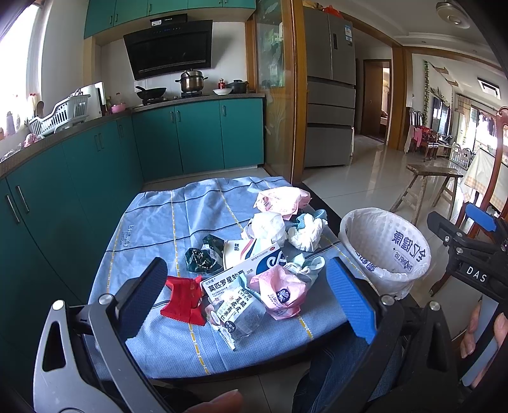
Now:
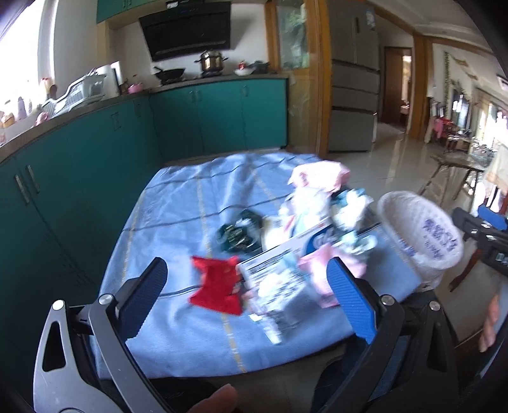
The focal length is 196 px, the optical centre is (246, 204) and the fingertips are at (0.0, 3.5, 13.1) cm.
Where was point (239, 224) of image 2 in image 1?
[202, 248]
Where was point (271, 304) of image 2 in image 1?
[226, 316]
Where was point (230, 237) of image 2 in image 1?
[195, 259]
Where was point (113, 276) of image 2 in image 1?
[99, 292]
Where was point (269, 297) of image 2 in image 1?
[224, 310]
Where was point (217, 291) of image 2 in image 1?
[184, 305]
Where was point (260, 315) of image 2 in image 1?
[218, 326]
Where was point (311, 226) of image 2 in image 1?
[264, 249]
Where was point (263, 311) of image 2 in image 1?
[220, 322]
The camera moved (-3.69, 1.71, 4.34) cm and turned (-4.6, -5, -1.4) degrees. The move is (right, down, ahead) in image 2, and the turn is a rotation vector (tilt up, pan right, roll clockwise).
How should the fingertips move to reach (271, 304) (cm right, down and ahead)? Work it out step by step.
In image 1: (226, 316)
Lens distortion: too large to triangulate
Estimated depth ≈ 19.4 cm
Right of the camera ≈ 2.8 cm
Down from the camera ≈ 11.0 cm
From the fingertips = (right, down, depth) - fingertips = (2.8, 11.0, 19.4) - (0.0, 3.5, 13.1) = (2.8, 7.5, 6.3) cm
Is that point where the fingertips would close? no
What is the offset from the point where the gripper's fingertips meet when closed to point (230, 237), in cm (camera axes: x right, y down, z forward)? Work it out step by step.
In image 1: (195, 259)
Lens distortion: too large to triangulate
Estimated depth ≈ 28.7 cm
Right of the camera = (x - centre x) × depth / focal length = (230 - 246) × 28.7 / 196 = -2.3 cm
Down from the camera = (y - centre y) × depth / focal length = (237 - 204) × 28.7 / 196 = 4.8 cm
From the fingertips = (right, down, depth) - fingertips = (-2.3, 4.8, 28.7) - (0.0, 3.5, 13.1) = (-2.3, 1.3, 15.6) cm
Is that point where the fingertips would close? no
